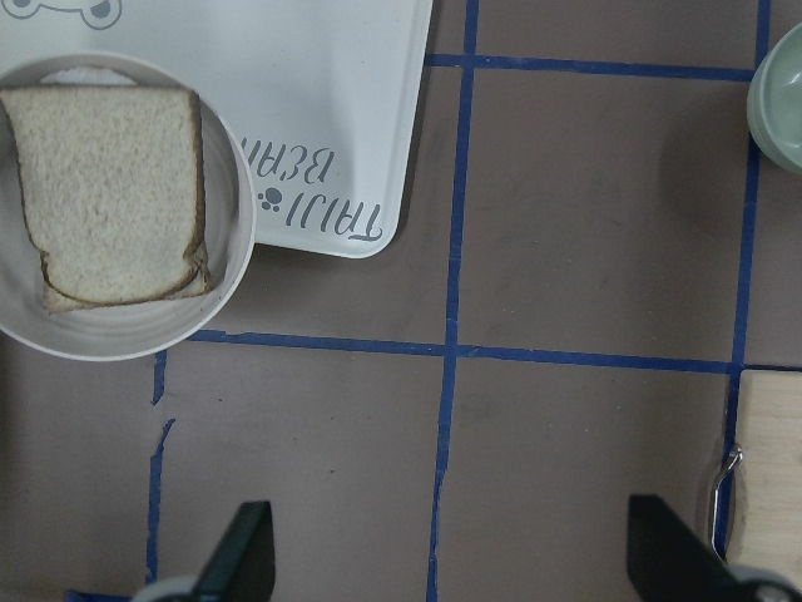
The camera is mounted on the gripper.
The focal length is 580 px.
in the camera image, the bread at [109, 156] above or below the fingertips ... above
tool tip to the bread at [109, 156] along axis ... 8.9 inches
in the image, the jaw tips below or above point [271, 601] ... above
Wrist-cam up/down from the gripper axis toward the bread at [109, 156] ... up
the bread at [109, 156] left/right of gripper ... left
